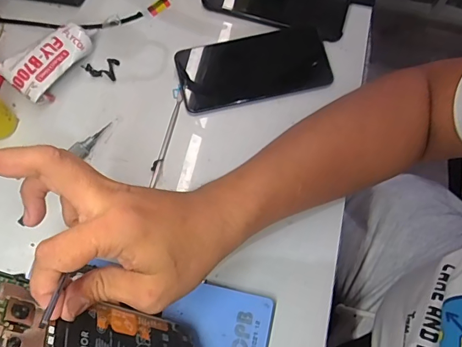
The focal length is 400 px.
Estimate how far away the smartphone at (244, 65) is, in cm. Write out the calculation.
Edges: (179, 84), (326, 54)
Physical span across the view ~ 16.4 cm
Span in pixels = sqrt((326 - 179)**2 + (84 - 54)**2) = 150 px
Depth = focal length * physical span / span in pixels = 400 * 16.4 / 150 = 43.7 cm
